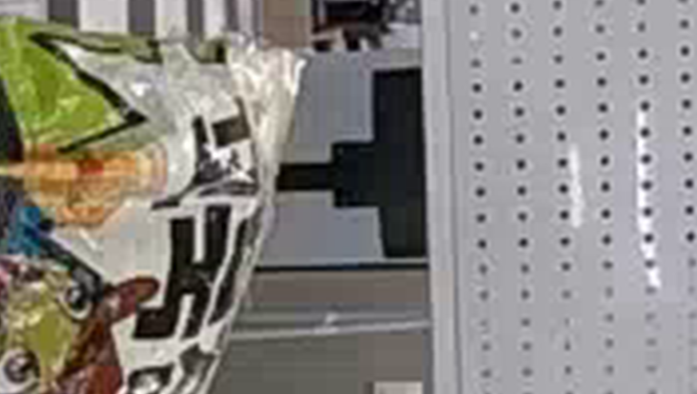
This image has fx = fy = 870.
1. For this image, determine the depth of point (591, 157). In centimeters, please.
~53.6 centimeters
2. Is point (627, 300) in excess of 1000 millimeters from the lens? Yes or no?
no
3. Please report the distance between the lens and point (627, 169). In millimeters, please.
~535 millimeters
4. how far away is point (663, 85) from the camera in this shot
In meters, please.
~0.529 meters
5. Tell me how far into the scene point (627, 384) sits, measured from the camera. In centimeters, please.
~54.0 centimeters
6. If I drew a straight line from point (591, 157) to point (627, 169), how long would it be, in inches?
~0.9 inches
